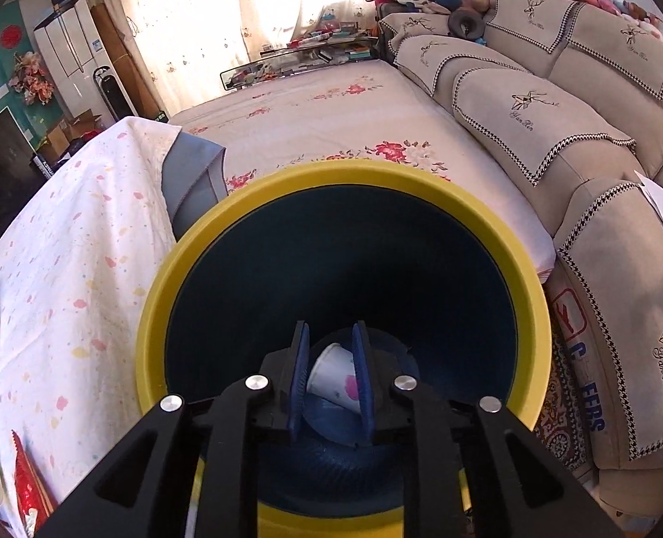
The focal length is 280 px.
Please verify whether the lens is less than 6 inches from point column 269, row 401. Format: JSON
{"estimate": true}
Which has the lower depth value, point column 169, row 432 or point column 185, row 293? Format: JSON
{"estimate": "point column 169, row 432"}
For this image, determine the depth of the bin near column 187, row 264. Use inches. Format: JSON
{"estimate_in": 6.8}
